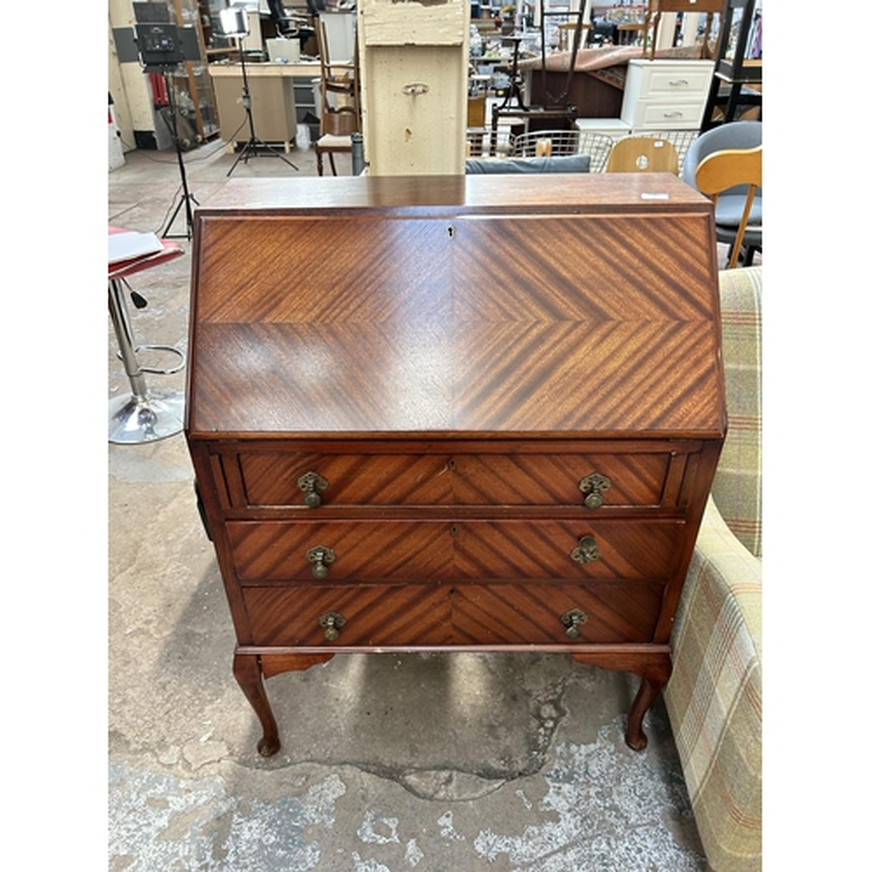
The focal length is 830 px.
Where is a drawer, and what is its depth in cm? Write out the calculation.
Position in the image: (454, 551)
Opposite edges: (234, 551), (681, 548)
Apparent size = sqrt((681 - 234)^2 + (551 - 548)^2) = 447 px
Physical size ≈ 69.7 cm
Distance from the camera = focal length * physical size / apparent size = 830 * 69.7 / 447 = 129.4 cm
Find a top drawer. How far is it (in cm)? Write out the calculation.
Position in the image: (454, 478)
Opposite edges: (224, 478), (681, 478)
Apparent size = 681 - 224 = 457 px
Physical size ≈ 67.1 cm
Distance from the camera = focal length * physical size / apparent size = 830 * 67.1 / 457 = 121.9 cm
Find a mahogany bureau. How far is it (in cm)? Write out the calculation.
Position in the image: (457, 419)
Opposite edges: (196, 476), (719, 356)
Apparent size = sqrt((719 - 196)^2 + (476 - 356)^2) = 537 px
Physical size ≈ 78.2 cm
Distance from the camera = focal length * physical size / apparent size = 830 * 78.2 / 537 = 120.9 cm
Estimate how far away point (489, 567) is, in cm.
132.1
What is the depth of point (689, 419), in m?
1.156
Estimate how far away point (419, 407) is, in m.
1.169
